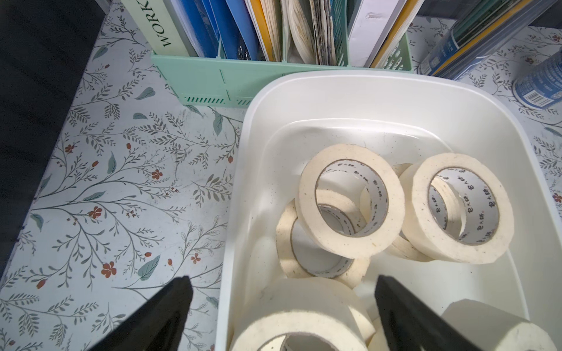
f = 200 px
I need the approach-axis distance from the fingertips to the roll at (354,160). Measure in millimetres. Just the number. 146
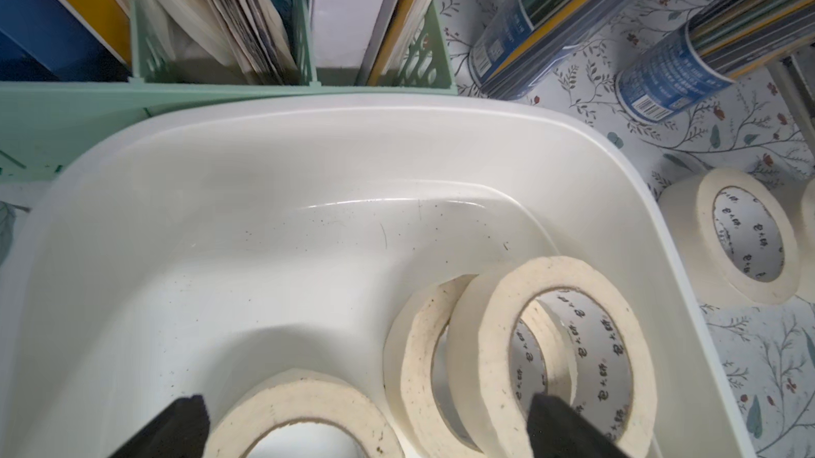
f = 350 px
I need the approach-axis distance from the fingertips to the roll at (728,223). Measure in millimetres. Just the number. 241
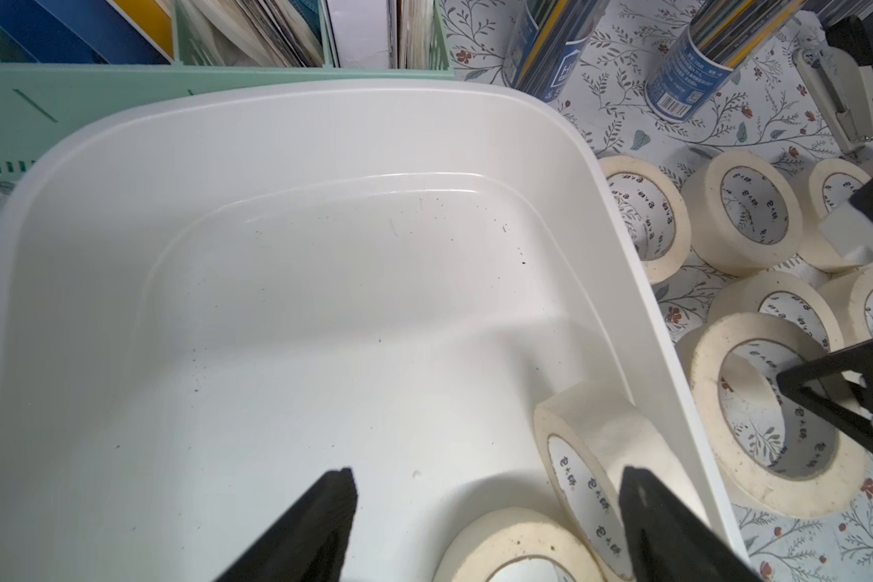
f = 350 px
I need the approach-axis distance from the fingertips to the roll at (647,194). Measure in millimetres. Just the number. 272
